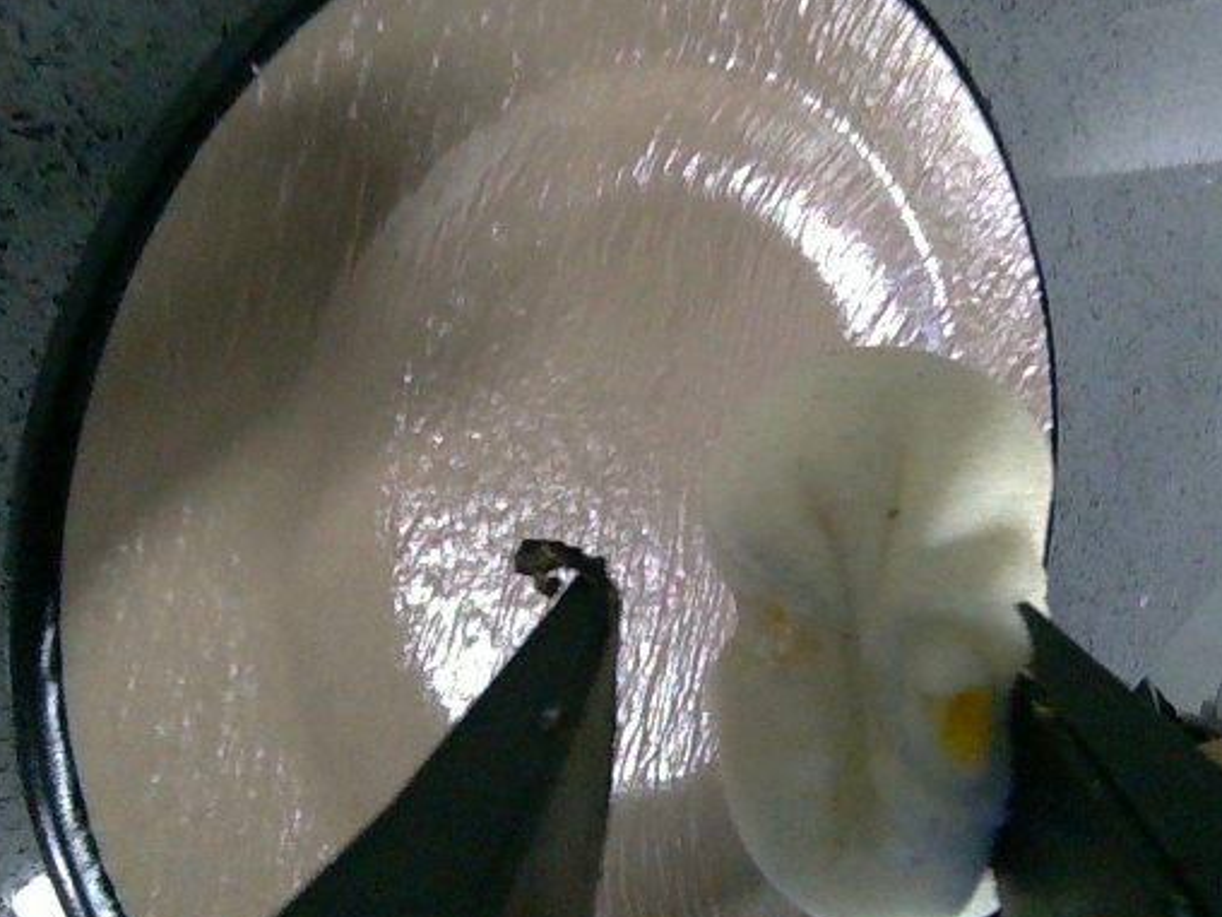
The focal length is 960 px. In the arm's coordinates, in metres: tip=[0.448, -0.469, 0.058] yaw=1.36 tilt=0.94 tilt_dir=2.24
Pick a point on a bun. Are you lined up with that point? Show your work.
Bun: at (874, 643)
Where the gripper would land if lowered vertically: (765, 591)
Error right in the picture: about -0.002 m
Error up in the picture: about -0.004 m
Picture right, in the arm's axes = (cos(yaw), sin(yaw)) = (cos(1.36), sin(1.36)) = (0.209, 0.978)
Picture up, in the arm's axes = (-sin(yaw), cos(yaw)) = (-0.978, 0.209)
Move = error right * picture right + error up * picture up = -0.002 * (0.209, 0.978) + (-0.004) * (-0.978, 0.209) = (0.003, -0.003) m
Goal = tip + move = (0.448, -0.469) + (0.003, -0.003) = (0.451, -0.472) m
Distance to move = sqrt(0.003^2 + (-0.003)^2) = 0.004 m
Lined up (within 0.02 m)? 0.004 < 0.02, so yes
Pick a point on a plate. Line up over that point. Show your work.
Plate: at (395, 400)
Where the gripper would land if lowered vertically: (765, 591)
Error right in the picture: about -0.011 m
Error up in the picture: about 0.025 m
Picture right, in the arm's axes = (cos(yaw), sin(yaw)) = (cos(1.36), sin(1.36)) = (0.209, 0.978)
Picture up, in the arm's axes = (-sin(yaw), cos(yaw)) = (-0.978, 0.209)
Move = error right * picture right + error up * picture up = -0.011 * (0.209, 0.978) + 0.025 * (-0.978, 0.209) = (-0.027, -0.006) m
Goal = tip + move = (0.448, -0.469) + (-0.027, -0.006) = (0.421, -0.475) m
Distance to move = sqrt((-0.027)^2 + (-0.006)^2) = 0.028 m
Lined up already (within 0.02 m)? 0.028 >= 0.02, so no
